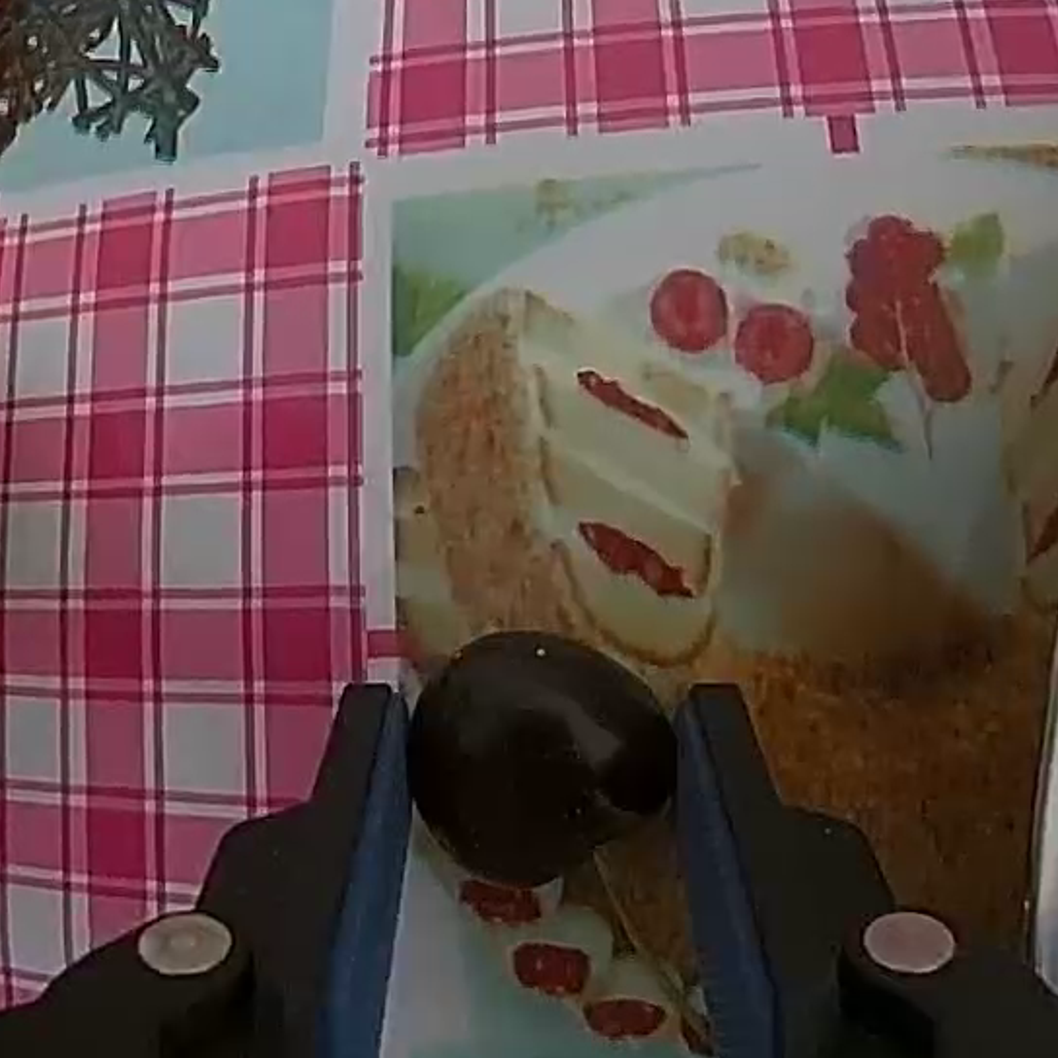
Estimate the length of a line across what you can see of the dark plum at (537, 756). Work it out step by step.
Physical size ~ 2.5 cm
Endpoints: (463, 649), (601, 847)
Size in pixels = sqrt((601 - 463)**2 + (847 - 649)**2) = 241 px
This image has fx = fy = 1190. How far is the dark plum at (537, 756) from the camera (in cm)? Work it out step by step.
Distance = focal length * physical size / size in pixels = 1190 * 2.5 / 241 = 12.3 cm
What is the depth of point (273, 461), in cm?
14.8
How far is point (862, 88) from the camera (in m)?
0.143
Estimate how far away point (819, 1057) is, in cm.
7.0
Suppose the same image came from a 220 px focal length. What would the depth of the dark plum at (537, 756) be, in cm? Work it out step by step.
Distance = focal length * physical size / size in pixels = 220 * 2.5 / 241 = 2.3 cm
